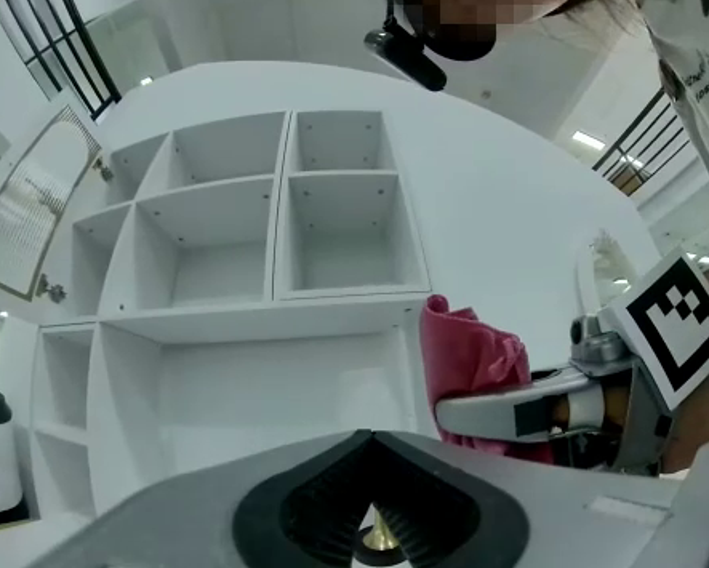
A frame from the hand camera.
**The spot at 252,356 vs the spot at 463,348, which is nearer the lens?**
the spot at 463,348

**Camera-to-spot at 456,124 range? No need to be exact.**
about 1133 mm

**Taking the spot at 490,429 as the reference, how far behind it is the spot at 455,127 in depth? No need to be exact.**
about 1001 mm

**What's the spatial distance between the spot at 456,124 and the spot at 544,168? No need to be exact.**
about 521 mm

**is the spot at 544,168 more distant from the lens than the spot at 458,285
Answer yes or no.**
yes

